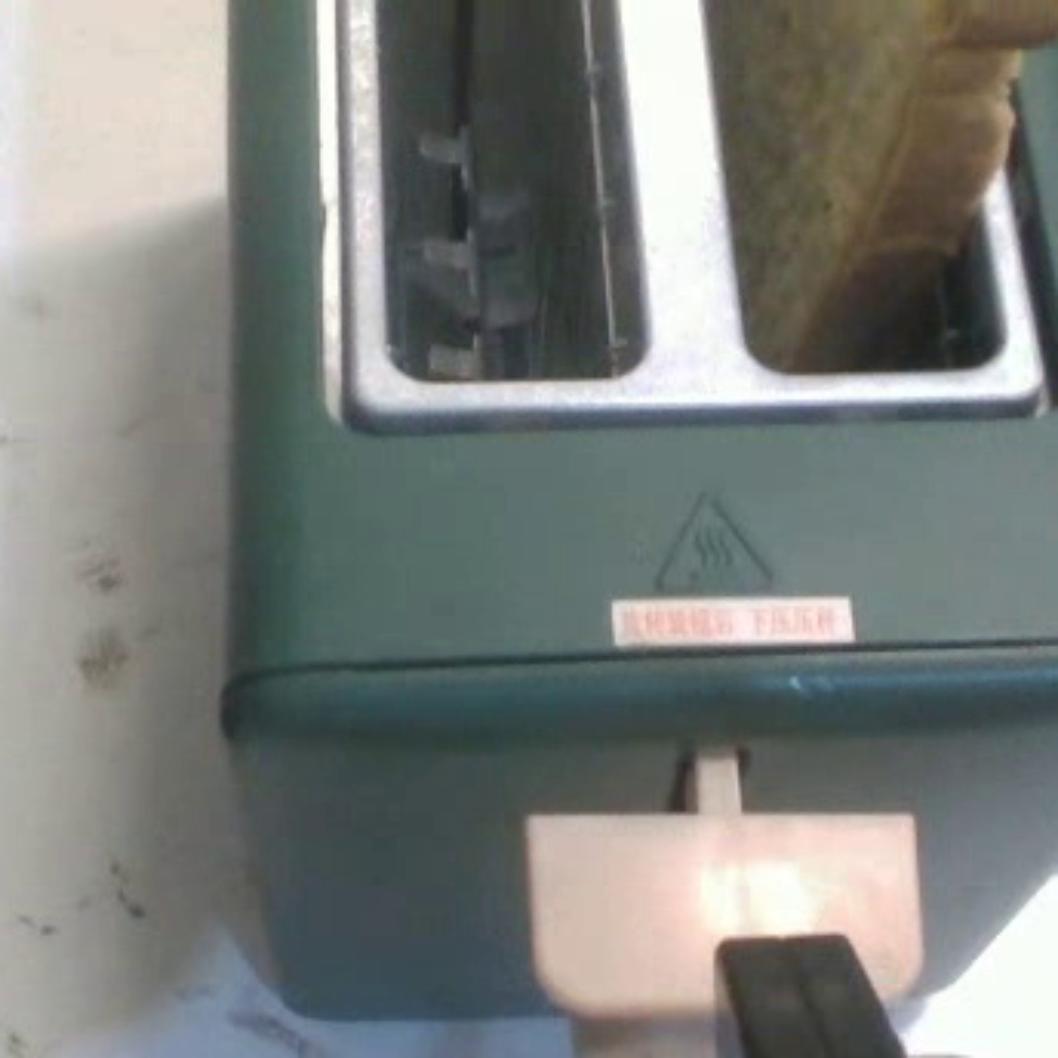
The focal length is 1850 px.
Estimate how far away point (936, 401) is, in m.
0.25
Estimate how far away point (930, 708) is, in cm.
23.7
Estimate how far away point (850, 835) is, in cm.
23.7
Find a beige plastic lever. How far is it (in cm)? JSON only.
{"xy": [721, 905], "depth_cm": 23.3}
